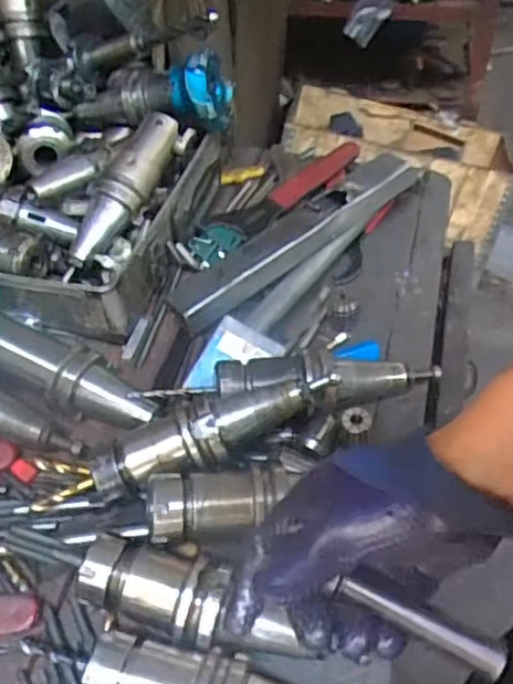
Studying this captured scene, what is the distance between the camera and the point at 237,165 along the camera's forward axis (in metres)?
0.82

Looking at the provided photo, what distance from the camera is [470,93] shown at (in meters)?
1.69

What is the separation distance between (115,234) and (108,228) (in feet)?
0.04

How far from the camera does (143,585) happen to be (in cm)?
48.6

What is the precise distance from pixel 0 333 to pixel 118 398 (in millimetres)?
125

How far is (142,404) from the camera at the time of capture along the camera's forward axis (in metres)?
0.58

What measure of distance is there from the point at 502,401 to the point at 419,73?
4.832ft

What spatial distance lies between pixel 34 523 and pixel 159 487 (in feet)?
0.39

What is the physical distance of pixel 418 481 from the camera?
332 mm

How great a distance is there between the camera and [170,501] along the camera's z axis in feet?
1.65

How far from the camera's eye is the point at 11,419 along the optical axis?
1.924 ft

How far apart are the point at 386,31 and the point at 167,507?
56.97 inches

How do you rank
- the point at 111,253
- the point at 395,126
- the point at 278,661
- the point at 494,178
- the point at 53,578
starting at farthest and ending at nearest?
the point at 395,126 → the point at 494,178 → the point at 111,253 → the point at 53,578 → the point at 278,661

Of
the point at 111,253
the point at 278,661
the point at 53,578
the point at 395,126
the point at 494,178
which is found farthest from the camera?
the point at 395,126

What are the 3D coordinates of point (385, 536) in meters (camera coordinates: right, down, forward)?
(0.060, 0.090, 0.329)

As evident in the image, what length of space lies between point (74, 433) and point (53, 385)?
0.156 feet

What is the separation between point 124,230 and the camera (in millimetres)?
682

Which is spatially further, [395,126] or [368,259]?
[395,126]

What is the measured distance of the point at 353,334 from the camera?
65.9cm

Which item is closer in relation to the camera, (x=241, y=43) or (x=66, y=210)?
(x=66, y=210)

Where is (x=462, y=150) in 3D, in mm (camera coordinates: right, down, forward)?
(454, -421, 1501)

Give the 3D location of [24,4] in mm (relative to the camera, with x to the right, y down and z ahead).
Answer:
(-275, -400, 816)

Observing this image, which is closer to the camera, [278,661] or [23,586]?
[278,661]
